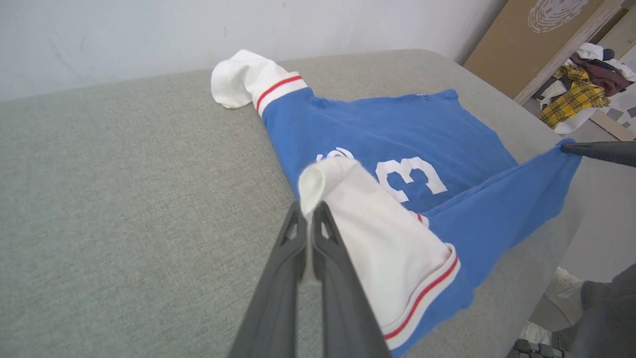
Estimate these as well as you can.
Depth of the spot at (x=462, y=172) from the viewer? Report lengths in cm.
31.0

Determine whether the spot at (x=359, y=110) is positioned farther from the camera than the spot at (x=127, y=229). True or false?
True.

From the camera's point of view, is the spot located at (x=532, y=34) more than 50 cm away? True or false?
True.

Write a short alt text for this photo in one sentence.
Gripper jaws hold up parts of a blue and white jersey with red stripes.

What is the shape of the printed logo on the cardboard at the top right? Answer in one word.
Round

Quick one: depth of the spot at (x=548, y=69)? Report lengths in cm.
88.1

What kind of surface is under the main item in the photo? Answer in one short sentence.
It is a plain grey surface next to a pale wall.

